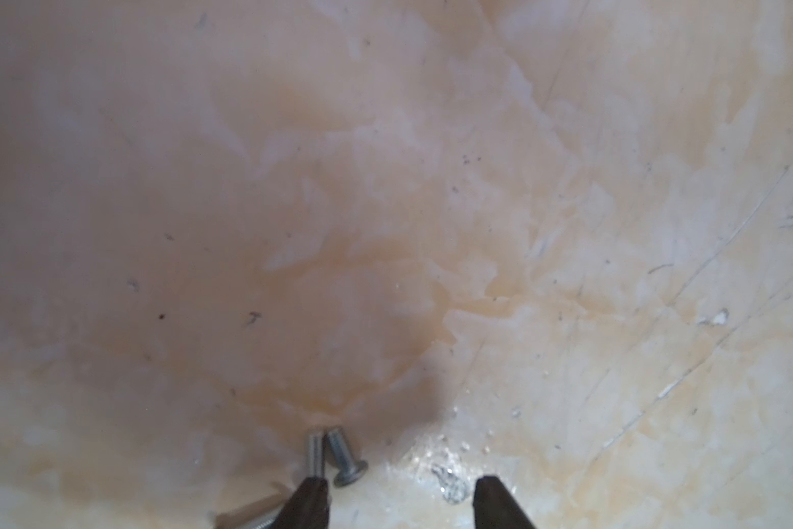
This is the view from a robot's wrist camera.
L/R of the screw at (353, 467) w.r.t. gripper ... left
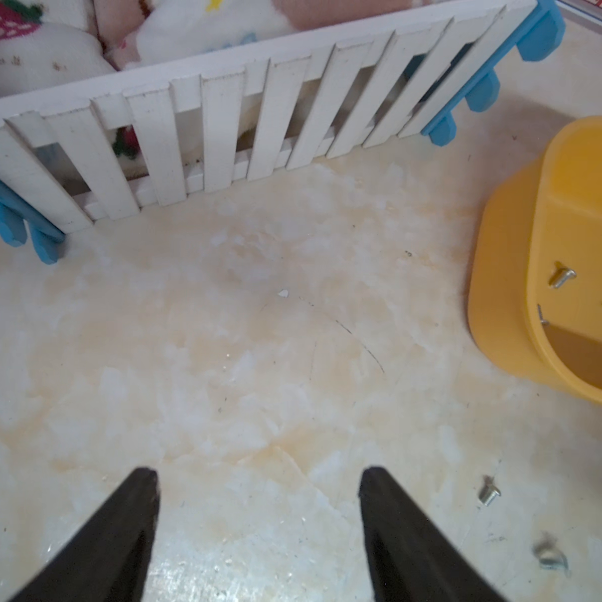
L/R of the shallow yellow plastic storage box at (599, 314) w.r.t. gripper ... right
